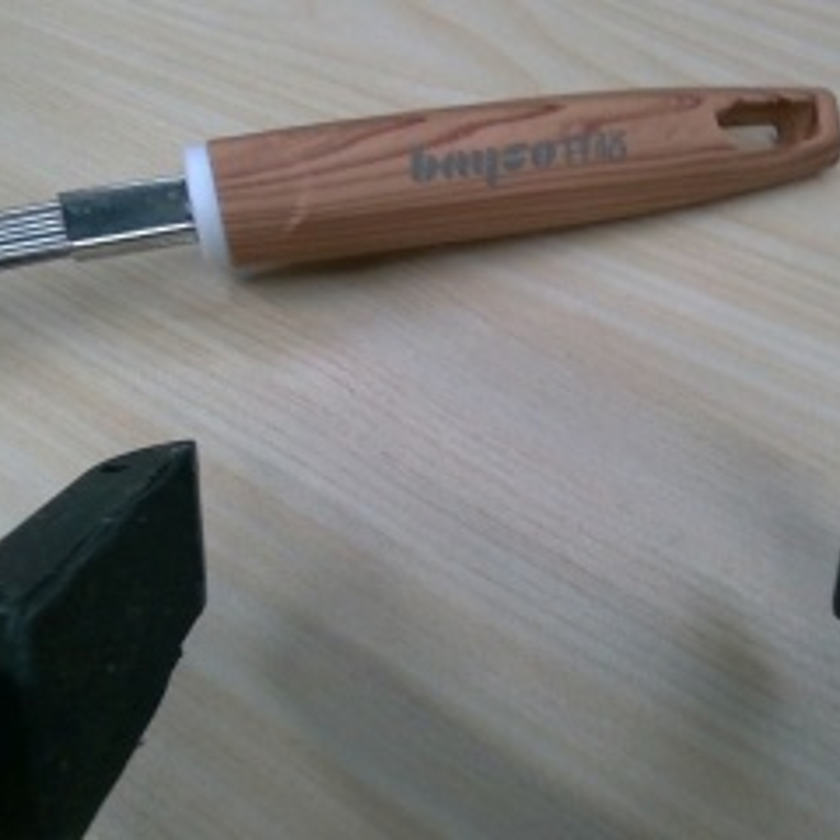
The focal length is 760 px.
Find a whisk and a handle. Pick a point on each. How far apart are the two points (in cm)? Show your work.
Whisk: pixel (421, 180), depth ≈ 12.7 cm
Handle: pixel (355, 187), depth ≈ 12.4 cm
Difference in the image plane ≈ 1.1 cm
Depth difference = 12.7 − 12.4 = 0.3 cm
Straight-line distance = √(difference in the image plane² + depth difference²) = √(1.1² + 0.3²) = 1.1 cm
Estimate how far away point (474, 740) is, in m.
0.102
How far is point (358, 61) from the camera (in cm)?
16.3
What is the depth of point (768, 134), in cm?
15.3
